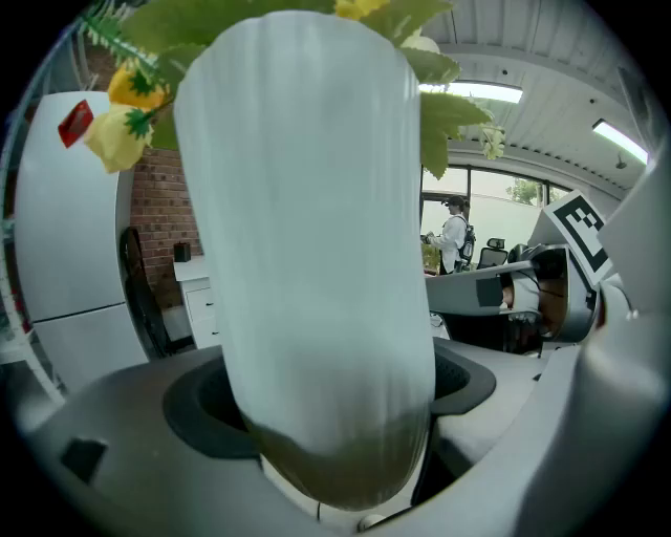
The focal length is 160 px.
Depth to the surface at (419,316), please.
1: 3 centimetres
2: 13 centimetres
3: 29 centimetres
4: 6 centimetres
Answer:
4: 6 centimetres
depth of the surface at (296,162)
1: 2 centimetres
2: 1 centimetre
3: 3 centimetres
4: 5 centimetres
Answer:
4: 5 centimetres
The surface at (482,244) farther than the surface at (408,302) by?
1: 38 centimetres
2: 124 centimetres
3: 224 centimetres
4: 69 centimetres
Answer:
3: 224 centimetres
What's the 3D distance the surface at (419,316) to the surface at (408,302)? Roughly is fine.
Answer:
1 centimetre
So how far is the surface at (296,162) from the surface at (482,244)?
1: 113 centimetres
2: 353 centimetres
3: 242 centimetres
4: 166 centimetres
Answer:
2: 353 centimetres
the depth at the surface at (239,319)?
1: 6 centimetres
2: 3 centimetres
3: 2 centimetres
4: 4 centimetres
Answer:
1: 6 centimetres
